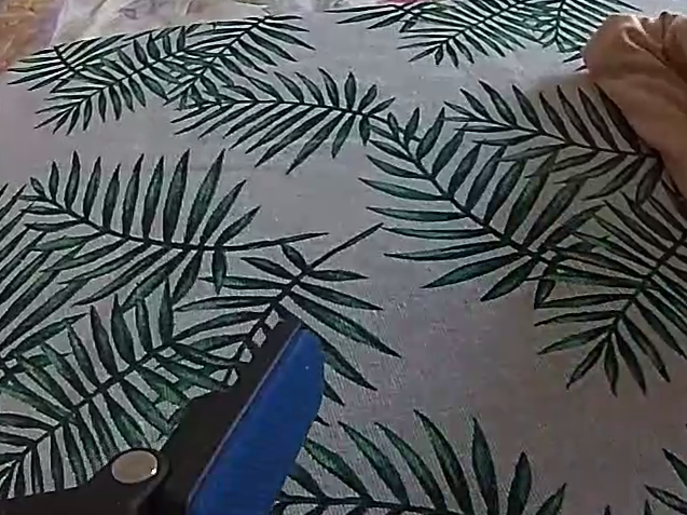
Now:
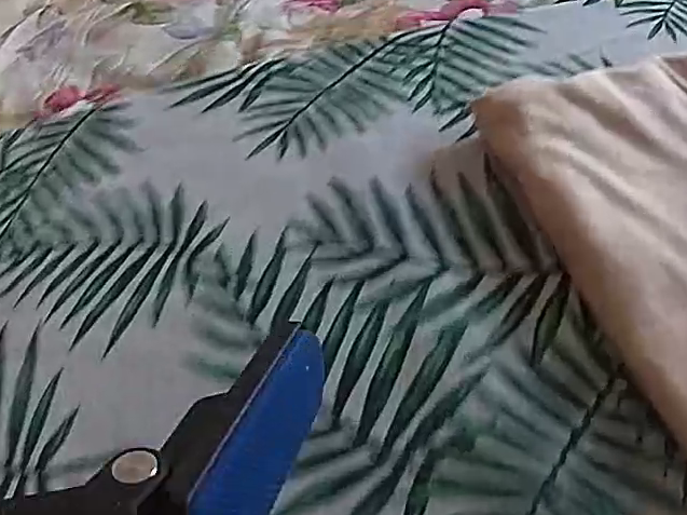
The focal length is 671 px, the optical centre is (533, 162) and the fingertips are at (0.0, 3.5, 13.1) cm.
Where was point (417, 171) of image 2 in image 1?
[544, 86]
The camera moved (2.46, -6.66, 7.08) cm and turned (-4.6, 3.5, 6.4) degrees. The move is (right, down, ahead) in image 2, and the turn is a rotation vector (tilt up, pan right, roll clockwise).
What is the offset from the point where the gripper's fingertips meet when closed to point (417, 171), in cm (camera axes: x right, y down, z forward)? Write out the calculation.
Match in image 1: (544, 86)
Lens distortion: small
With the camera's turn undone = (544, 86) rotated by (4.6, -3.5, -6.4) degrees = (491, 32)
Shift in y = 32 - 171 = -139 px
Pixels from centre = 32 - 162 = -130 px
Depth = (focal length * move down - pixels from centre * move ahead) / shift = (671 * (-6.66) - (-130) * 7.08) / (-139) = (-4468.86 - (-920.4)) / (-139) = -3548.46 / (-139) = 25.5 cm
Right of the camera = (x - centre x) * depth / focal length = (417 - 533) * 25.5 / 671 = -4.4 cm
Down from the camera = (y - centre y) * depth / focal length = (171 - 162) * 25.5 / 671 = 0.3 cm
Offset = (right, down, depth) - fingertips = (-4.4, 0.3, 25.5) - (0.0, 3.5, 13.1) = (-4.4, -3.2, 12.4) cm
Would closing now pinch that exact spot? no
